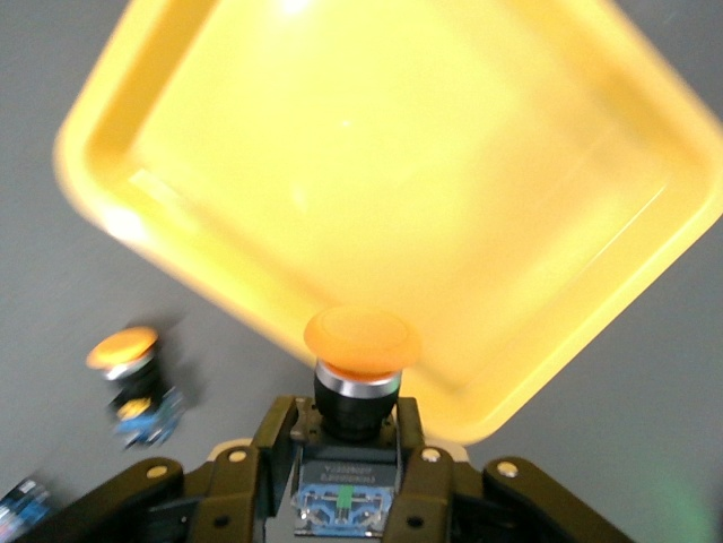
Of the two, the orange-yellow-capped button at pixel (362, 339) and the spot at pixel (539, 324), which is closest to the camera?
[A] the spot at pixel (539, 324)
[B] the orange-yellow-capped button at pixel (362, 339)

B

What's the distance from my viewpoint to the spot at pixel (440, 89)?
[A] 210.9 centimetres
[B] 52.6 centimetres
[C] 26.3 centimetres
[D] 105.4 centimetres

C

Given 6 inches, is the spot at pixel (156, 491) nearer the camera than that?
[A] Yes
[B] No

A

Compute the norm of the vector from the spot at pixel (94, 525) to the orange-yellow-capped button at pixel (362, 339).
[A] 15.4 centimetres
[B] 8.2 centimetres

B

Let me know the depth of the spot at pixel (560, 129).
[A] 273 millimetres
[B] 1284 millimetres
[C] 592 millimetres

A

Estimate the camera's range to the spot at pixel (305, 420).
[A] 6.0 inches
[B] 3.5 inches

A

